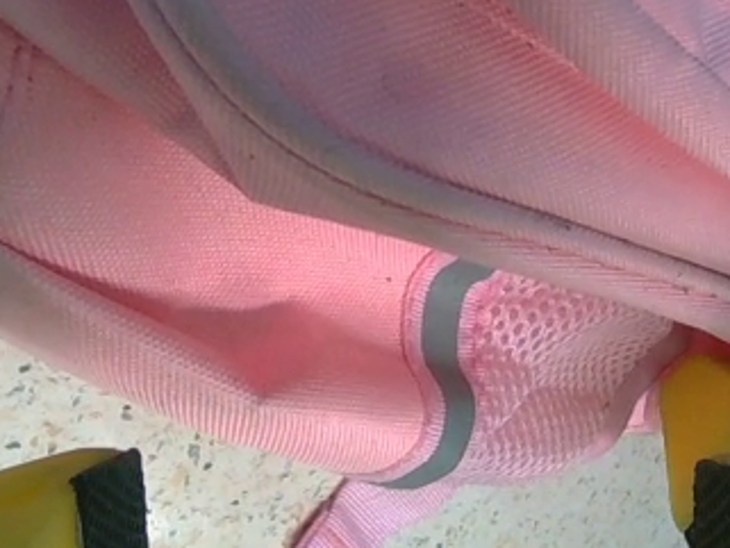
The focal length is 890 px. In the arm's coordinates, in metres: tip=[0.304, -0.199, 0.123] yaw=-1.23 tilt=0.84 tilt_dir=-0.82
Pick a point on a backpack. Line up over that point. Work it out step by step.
Backpack: pixel (405, 30)
Going straight down, the gripper lands at: (202, 383)
Gap right in the picture ≈ 0.016 m
Gap up in the picture ≈ 0.048 m
Picture right, in the arm's axes = (cos(yaw), sin(yaw)) = (cos(-1.23), sin(-1.23)) = (0.334, -0.942)
Picture up, in the arm's axes = (-sin(yaw), cos(yaw)) = (0.942, 0.334)
Move = gap right * picture right + gap up * picture up = 0.016 * (0.334, -0.942) + 0.048 * (0.942, 0.334) = (0.051, 0.001) m
Target = tip + move = (0.304, -0.199) + (0.051, 0.001) = (0.355, -0.198) m
Distance to move = sqrt(0.051^2 + 0.001^2) = 0.051 m
Already lined up (within 0.02 m)? 0.051 >= 0.02, so no
